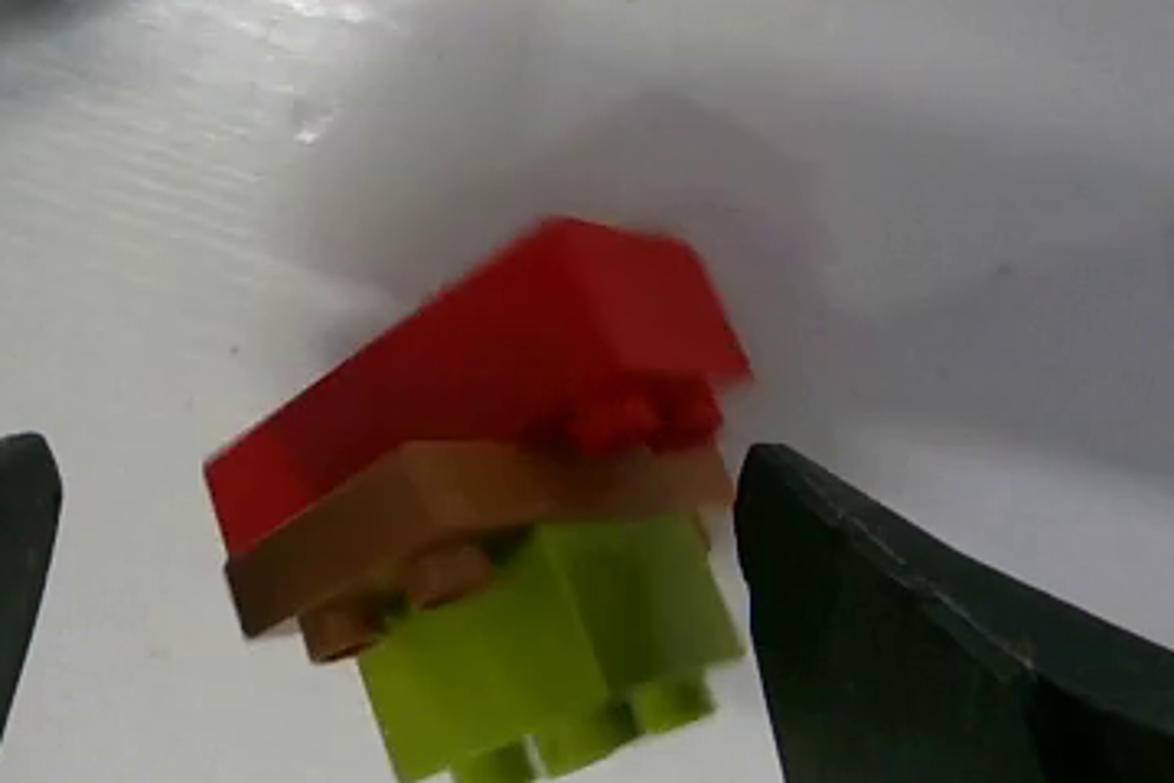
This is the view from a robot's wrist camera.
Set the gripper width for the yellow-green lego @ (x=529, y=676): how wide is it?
2.3 centimetres
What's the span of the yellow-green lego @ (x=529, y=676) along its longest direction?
3.9 centimetres
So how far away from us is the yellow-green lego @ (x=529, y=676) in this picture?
13.0 centimetres
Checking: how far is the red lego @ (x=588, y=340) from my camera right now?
13.5 centimetres
